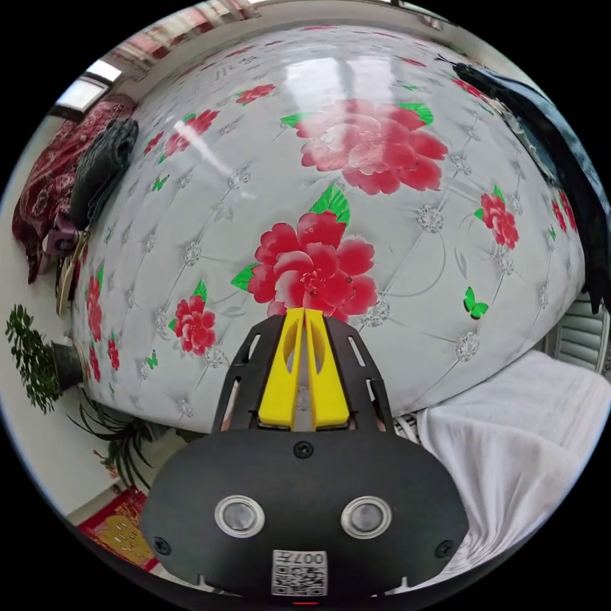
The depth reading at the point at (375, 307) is 0.15 metres.
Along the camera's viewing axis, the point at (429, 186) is 0.13 metres out.
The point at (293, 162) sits 0.16 metres from the camera.
